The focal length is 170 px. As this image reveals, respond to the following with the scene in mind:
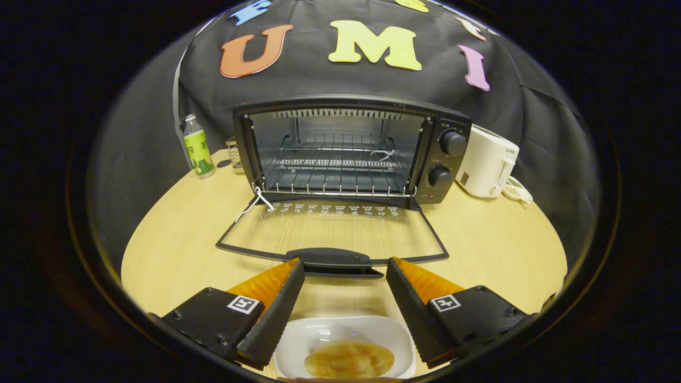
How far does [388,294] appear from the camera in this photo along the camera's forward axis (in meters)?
0.166

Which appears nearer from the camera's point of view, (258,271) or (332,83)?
(258,271)

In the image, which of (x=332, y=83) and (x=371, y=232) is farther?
(x=332, y=83)

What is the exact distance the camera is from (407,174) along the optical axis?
0.849 ft

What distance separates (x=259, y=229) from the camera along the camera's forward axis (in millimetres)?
243

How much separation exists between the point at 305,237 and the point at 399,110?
227 millimetres

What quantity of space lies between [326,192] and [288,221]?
0.265 ft

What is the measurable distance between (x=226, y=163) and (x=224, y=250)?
0.358 meters

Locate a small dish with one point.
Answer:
(517,190)

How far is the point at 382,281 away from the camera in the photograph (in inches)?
7.12

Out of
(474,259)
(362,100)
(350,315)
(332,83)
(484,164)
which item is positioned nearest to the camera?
(350,315)

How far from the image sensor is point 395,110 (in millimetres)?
175

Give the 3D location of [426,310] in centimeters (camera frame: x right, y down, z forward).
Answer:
(4.2, 6.7, 6.4)

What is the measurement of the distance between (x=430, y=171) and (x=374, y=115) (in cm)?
12.2

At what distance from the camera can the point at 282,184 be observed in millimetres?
293

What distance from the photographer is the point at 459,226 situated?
0.839ft

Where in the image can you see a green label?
(197, 146)

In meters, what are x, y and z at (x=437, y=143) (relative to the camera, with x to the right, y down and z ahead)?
(0.124, -0.084, 0.200)

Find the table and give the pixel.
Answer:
(175, 250)

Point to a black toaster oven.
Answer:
[351, 152]

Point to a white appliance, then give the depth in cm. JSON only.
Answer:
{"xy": [487, 162], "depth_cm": 26.2}

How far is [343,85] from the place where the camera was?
18.09 inches

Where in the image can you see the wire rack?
(335, 178)
